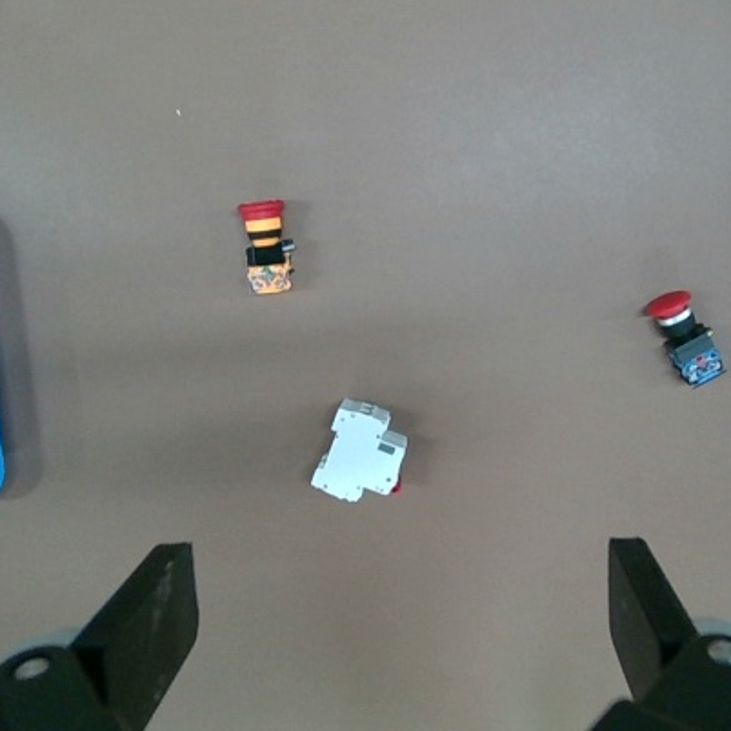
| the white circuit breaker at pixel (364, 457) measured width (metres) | 0.060 |
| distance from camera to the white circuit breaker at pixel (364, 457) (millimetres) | 597 |
